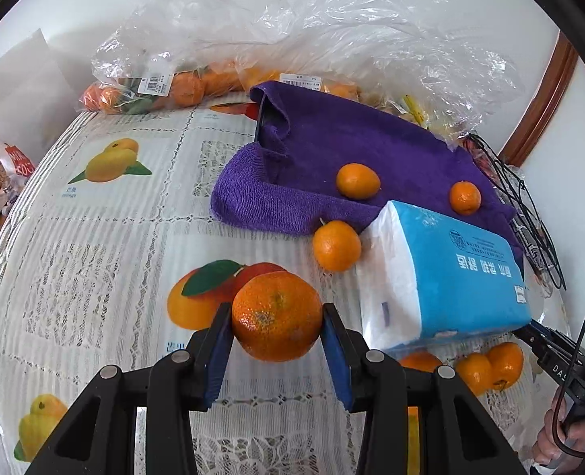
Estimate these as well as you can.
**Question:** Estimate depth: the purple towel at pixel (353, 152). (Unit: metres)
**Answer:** About 0.265 metres

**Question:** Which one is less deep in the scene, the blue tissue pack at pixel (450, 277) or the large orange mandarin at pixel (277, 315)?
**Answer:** The large orange mandarin

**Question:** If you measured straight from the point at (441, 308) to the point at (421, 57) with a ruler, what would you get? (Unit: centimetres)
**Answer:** About 30.7 centimetres

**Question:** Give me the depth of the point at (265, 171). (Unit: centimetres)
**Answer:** About 16.9 centimetres

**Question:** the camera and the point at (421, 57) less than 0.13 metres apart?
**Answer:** No

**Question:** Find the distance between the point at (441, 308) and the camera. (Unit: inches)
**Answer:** About 4.2 inches

